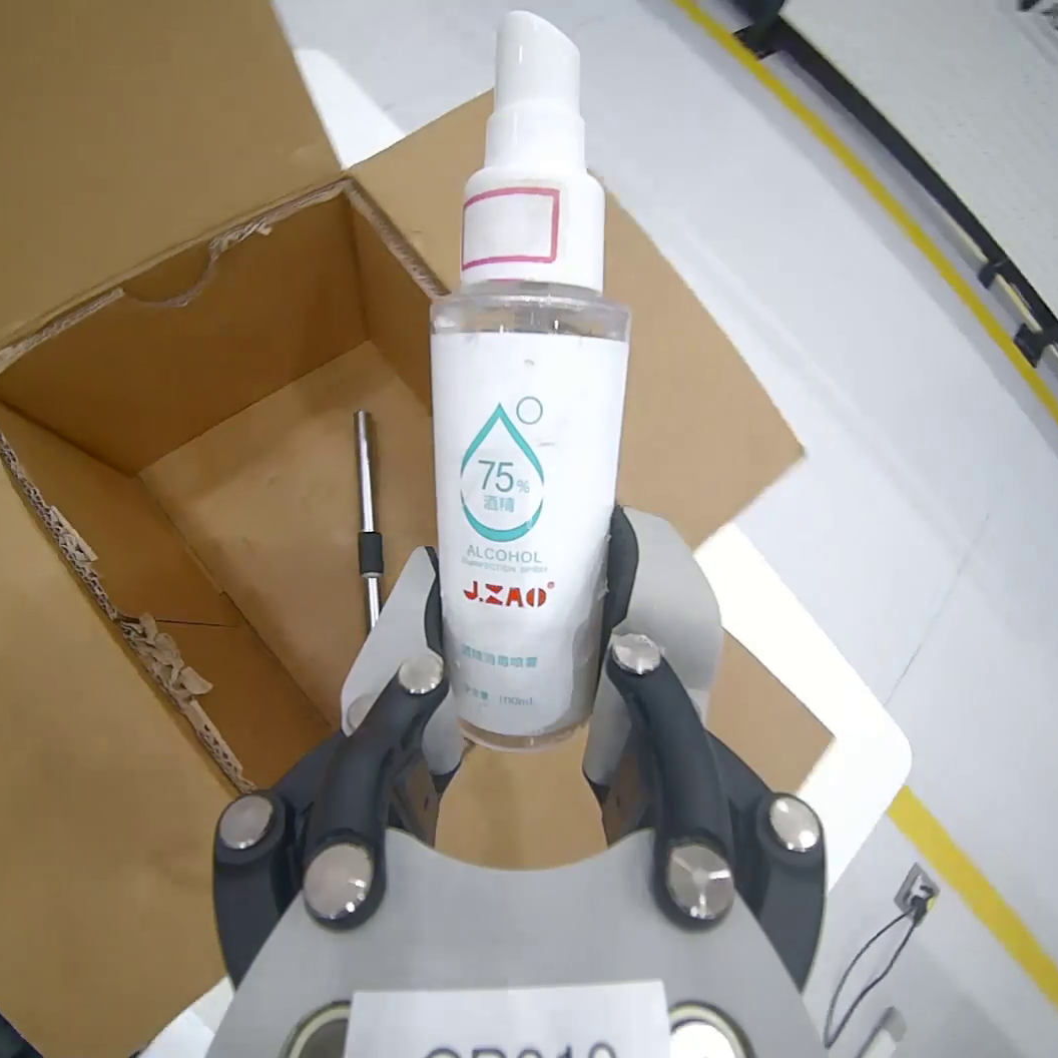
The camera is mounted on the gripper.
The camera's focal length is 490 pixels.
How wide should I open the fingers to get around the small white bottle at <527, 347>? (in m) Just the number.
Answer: 0.040
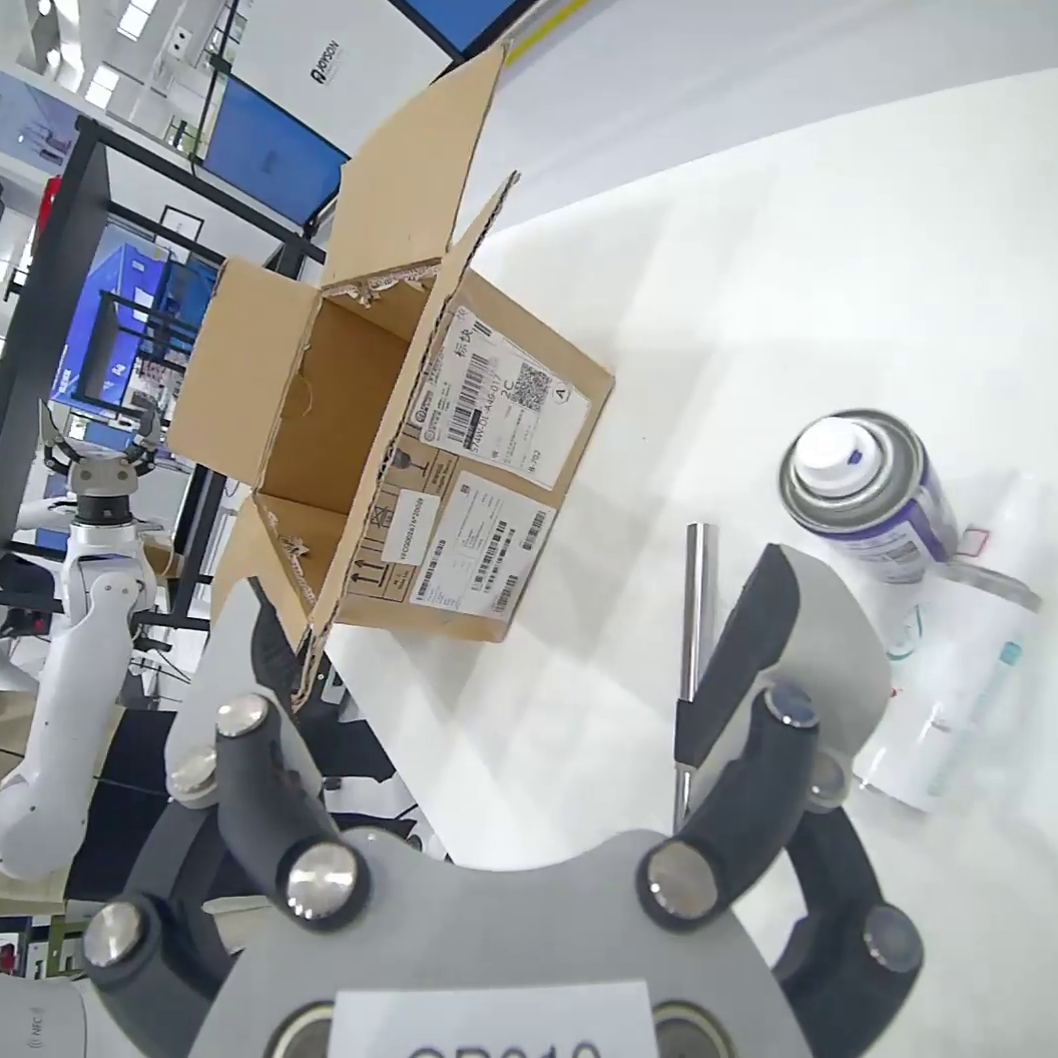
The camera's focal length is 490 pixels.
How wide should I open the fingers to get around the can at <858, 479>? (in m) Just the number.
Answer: 0.044
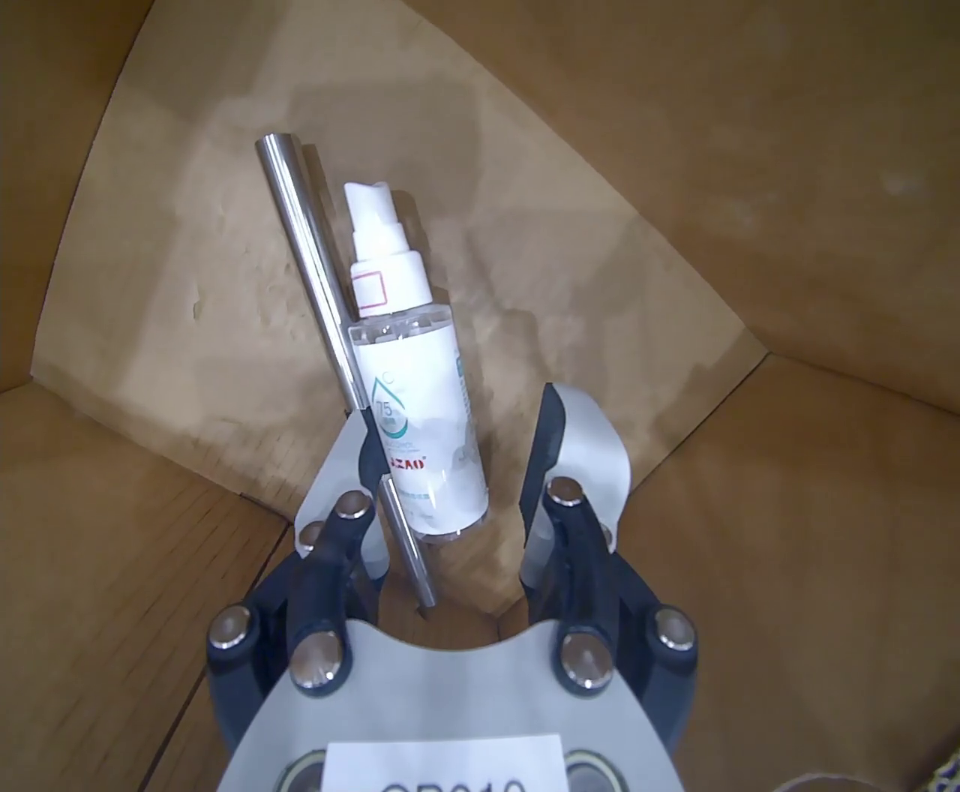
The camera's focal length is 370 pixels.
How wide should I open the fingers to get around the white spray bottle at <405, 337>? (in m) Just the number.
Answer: 0.037
